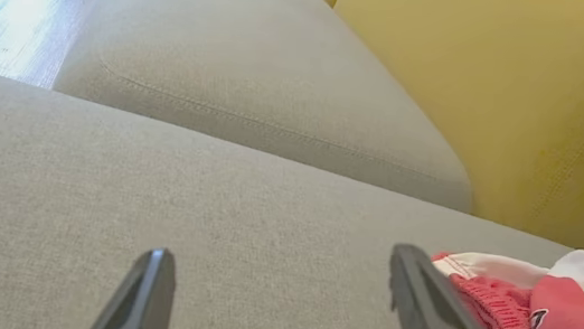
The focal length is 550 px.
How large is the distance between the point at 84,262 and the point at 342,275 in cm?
15.3

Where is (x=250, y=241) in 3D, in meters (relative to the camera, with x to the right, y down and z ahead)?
(-0.025, 0.047, 0.329)

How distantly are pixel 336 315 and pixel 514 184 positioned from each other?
554 millimetres

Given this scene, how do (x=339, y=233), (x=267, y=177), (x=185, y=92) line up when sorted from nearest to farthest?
1. (x=339, y=233)
2. (x=267, y=177)
3. (x=185, y=92)

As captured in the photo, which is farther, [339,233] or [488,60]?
[488,60]

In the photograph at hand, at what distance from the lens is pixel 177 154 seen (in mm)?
403

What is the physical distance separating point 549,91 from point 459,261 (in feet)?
1.69

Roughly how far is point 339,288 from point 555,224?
0.54 m

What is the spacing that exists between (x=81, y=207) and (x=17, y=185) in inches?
1.41

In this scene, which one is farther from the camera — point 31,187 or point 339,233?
point 339,233

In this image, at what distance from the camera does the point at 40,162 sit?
0.32 meters

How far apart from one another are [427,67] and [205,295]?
0.89 meters

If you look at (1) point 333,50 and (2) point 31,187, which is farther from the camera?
(1) point 333,50

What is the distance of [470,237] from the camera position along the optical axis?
48.4 centimetres

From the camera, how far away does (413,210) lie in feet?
1.59

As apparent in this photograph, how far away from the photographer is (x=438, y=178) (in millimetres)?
747

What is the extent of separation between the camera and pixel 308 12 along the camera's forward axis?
1174mm

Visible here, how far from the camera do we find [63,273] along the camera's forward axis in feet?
0.82

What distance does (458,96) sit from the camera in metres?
0.95

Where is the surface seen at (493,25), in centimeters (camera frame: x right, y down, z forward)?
(33.1, -22.7, 92.7)

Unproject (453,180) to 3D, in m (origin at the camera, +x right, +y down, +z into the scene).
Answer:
(0.224, 0.024, 0.767)

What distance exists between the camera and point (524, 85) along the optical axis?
81.1 centimetres

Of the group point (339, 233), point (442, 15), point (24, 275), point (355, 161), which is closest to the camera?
point (24, 275)
